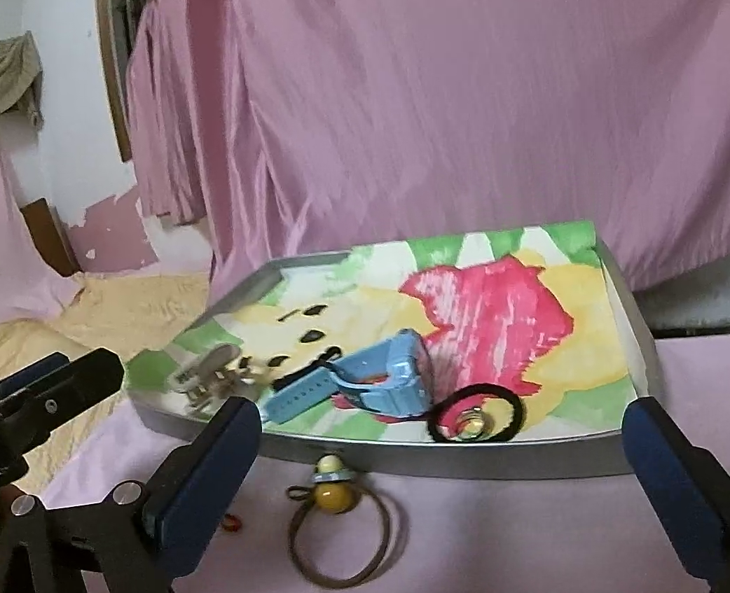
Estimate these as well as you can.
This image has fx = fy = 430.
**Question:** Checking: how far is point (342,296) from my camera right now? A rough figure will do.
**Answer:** 16 inches

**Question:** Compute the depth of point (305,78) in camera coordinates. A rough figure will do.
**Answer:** 36 inches

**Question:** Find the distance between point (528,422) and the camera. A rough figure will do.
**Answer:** 8 inches

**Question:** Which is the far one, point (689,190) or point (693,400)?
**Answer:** point (689,190)

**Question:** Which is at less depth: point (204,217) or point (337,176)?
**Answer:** point (337,176)

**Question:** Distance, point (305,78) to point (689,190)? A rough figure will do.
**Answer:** 36 inches

